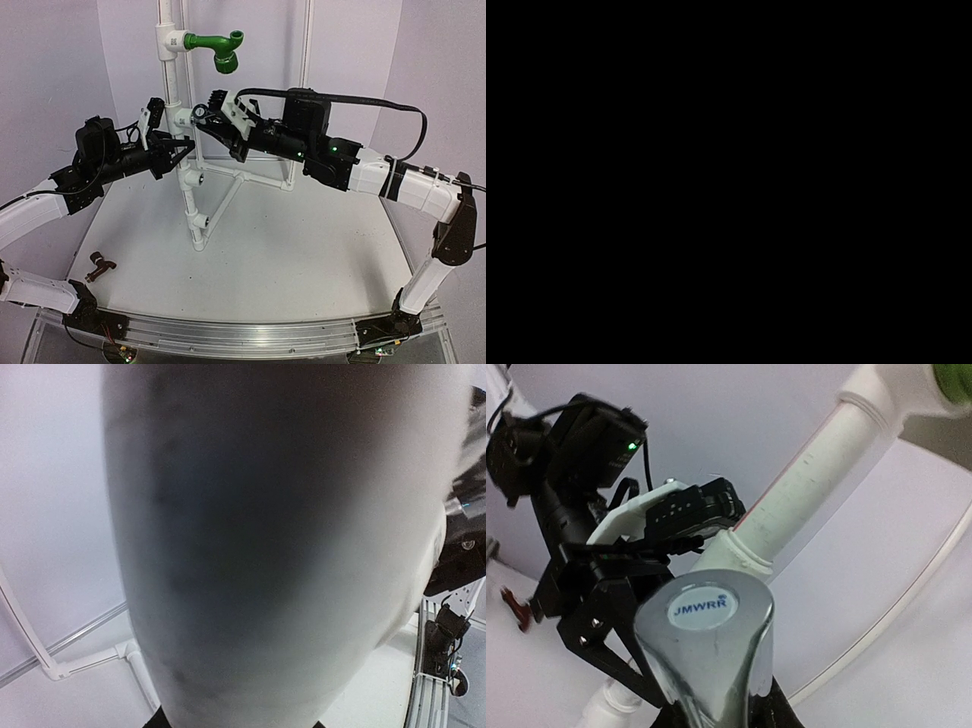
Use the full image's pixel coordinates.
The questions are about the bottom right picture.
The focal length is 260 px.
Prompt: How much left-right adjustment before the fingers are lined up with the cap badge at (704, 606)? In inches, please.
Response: 0.3 in left

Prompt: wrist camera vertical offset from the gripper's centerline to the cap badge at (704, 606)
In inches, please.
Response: 1.2 in up

